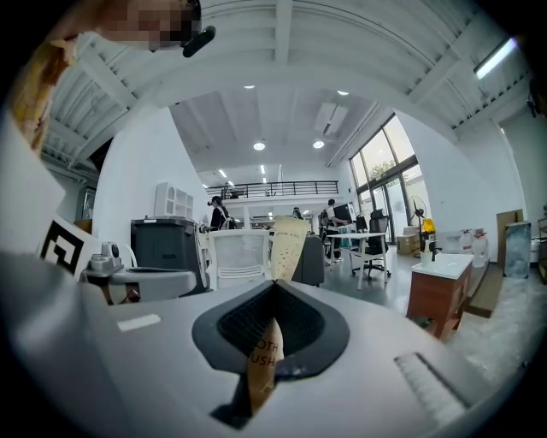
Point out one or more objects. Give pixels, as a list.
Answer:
- packet [287,243]

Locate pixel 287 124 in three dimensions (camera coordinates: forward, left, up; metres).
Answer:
(4.563, -0.474, 3.751)

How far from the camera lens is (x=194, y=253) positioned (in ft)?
3.672

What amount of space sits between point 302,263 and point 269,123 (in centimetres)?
549.0

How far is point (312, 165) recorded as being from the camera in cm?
649.0

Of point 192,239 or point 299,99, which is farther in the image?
point 299,99

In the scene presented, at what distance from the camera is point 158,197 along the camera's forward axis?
74.16 inches

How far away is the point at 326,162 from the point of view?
6295 mm

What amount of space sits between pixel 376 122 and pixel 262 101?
4014mm

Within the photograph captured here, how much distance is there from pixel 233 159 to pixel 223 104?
273.9 cm

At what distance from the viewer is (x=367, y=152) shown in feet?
13.479

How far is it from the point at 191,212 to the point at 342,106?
5.731 meters

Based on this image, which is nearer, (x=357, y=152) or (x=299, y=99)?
(x=299, y=99)

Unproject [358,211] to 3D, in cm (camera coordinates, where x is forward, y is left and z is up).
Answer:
(491.1, -351.4, 20.2)

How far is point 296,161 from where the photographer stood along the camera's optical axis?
6354 mm

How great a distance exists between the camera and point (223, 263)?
893mm

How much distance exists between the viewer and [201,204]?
3535 millimetres

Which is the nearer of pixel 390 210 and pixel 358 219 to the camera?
pixel 390 210
